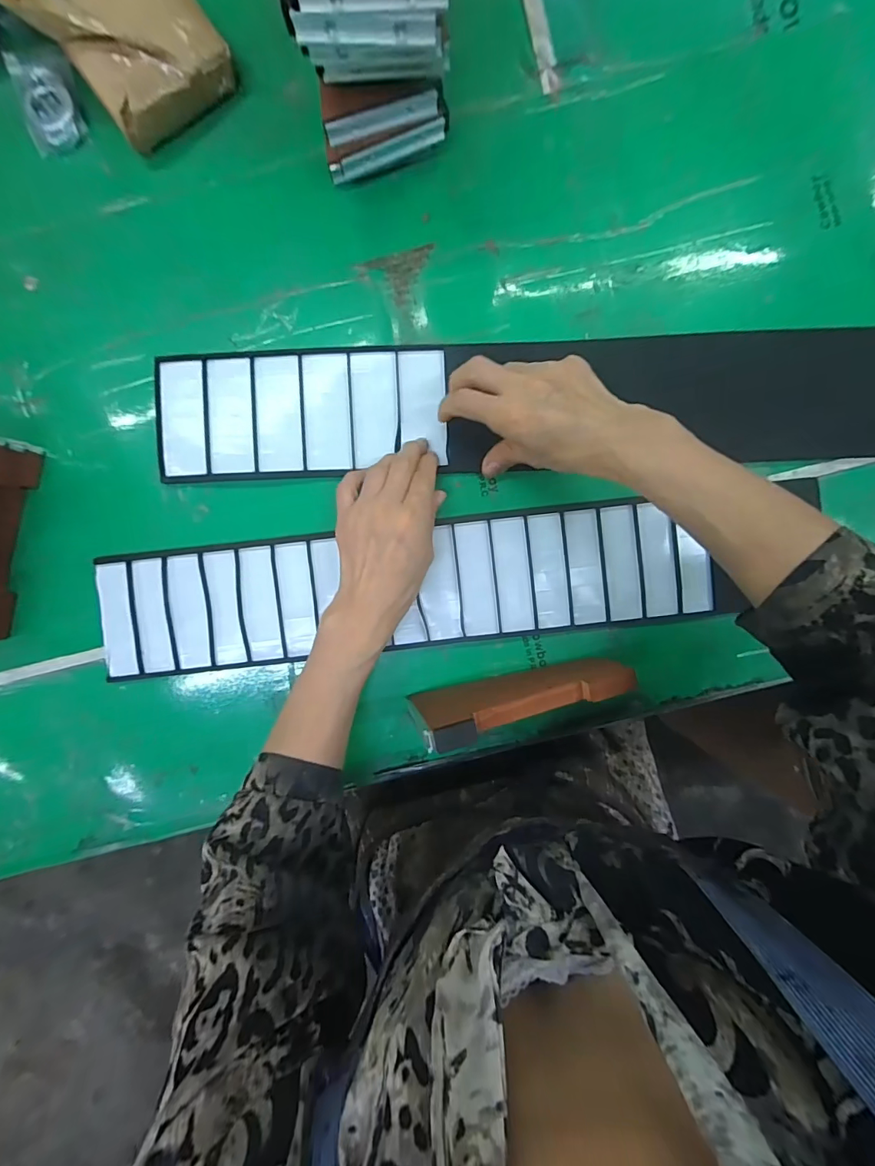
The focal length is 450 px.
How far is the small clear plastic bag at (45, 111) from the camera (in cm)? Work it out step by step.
Edges: (32, 56), (65, 152)
Physical size ≈ 7.8 cm
Size in pixels = √((65 − 32)² + (152 − 56)²) = 102 px
Depth = focal length × physical size ÷ size in pixels = 450 × 7.8 ÷ 102 = 34.4 cm
